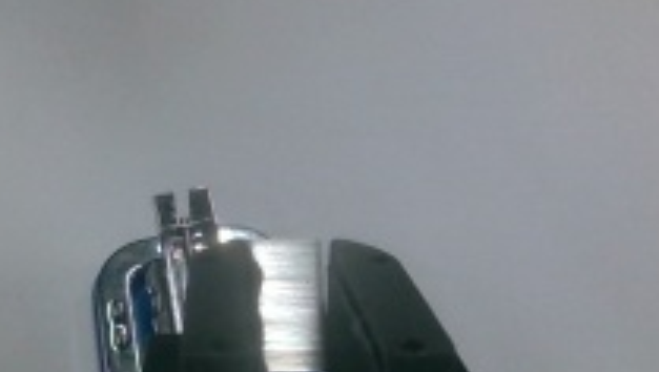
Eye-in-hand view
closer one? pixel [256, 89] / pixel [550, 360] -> Pixel [550, 360].
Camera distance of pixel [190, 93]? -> 25.2 centimetres.
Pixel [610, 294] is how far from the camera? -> 21.6 centimetres.
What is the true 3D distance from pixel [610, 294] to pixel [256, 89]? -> 13.5 centimetres.
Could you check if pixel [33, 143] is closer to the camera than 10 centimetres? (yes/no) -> No.
